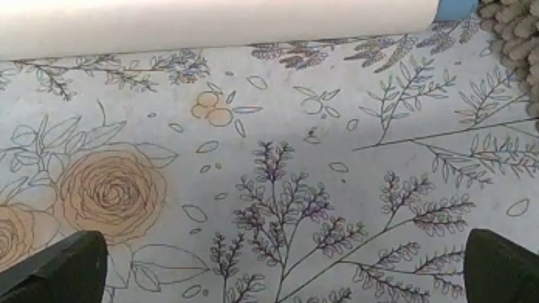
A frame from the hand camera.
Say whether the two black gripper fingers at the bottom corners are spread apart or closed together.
Spread apart
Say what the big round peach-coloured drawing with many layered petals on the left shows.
A rose-like flower
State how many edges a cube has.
Twelve edges
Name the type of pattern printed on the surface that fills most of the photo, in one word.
Floral
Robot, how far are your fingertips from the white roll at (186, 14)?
10.6 cm
